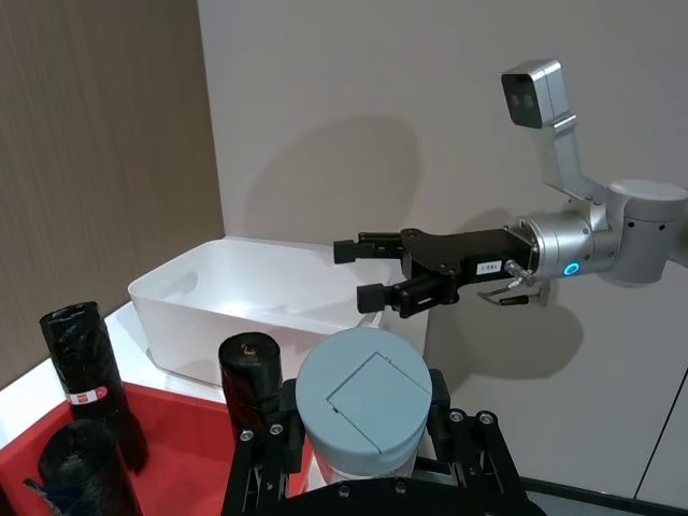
[request] Estimate the real-world distance between the spot at (x=538, y=114) and the spot at (x=44, y=27). I need it in metres. Just the number.
[reply] 0.590
[request] Along the viewing direction, how far away is the spot at (x=512, y=198), in metres? Just the number.
[reply] 0.824
[request] What's the range from the camera to the spot at (x=382, y=424), in metres? Just the number.
[reply] 0.151
